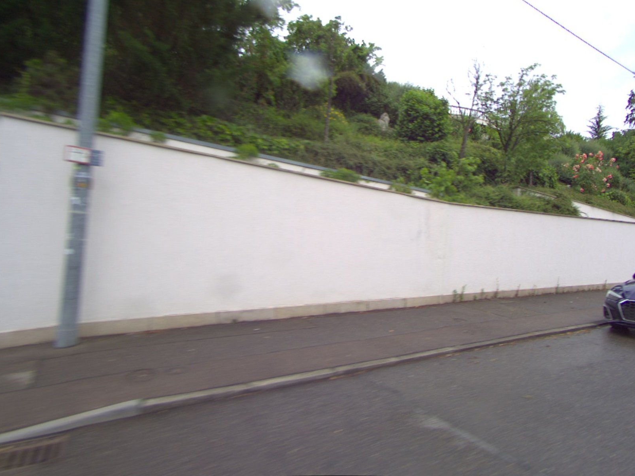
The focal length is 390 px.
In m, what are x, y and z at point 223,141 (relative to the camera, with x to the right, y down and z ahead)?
(-1.89, -1.88, 8.04)

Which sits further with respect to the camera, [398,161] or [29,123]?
[398,161]

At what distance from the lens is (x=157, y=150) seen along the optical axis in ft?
19.8

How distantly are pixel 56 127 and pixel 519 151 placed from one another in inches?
463

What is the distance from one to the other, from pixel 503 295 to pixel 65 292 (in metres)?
9.53

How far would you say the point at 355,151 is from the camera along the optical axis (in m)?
9.98

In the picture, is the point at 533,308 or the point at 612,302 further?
the point at 533,308

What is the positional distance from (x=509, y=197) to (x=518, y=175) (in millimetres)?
5029

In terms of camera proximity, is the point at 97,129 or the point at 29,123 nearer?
the point at 29,123

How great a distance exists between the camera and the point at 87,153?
5.27 metres

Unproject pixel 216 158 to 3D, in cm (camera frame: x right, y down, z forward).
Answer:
(-163, -124, 646)

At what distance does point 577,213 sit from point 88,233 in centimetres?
1375

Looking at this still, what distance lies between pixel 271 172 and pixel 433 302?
463 centimetres

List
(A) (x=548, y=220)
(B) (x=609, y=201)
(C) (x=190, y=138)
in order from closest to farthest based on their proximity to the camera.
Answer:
(C) (x=190, y=138) < (A) (x=548, y=220) < (B) (x=609, y=201)

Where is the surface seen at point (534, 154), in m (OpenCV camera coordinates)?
(6.72, -2.48, 11.74)

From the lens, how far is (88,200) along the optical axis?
5631 millimetres

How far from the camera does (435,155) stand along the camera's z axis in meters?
12.2

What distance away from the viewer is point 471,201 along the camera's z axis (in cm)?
974

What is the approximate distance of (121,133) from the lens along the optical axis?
6.55 meters

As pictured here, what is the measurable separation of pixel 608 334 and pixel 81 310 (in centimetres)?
843

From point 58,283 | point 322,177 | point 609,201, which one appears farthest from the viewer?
point 609,201

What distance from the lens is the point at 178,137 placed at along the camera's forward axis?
8.16 m

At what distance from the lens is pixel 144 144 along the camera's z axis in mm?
5936
